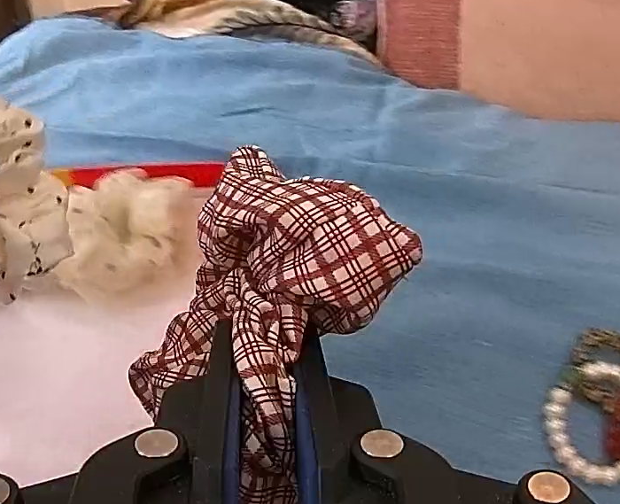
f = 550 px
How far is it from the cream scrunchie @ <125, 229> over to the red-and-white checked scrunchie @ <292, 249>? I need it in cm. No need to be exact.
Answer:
24cm
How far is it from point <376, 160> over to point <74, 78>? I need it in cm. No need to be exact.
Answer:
38cm
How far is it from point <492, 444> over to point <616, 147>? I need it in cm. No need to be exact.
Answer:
35cm
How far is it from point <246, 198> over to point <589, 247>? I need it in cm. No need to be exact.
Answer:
30cm
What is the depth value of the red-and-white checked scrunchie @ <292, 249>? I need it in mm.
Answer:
118mm
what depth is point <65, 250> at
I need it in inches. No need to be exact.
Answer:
8in
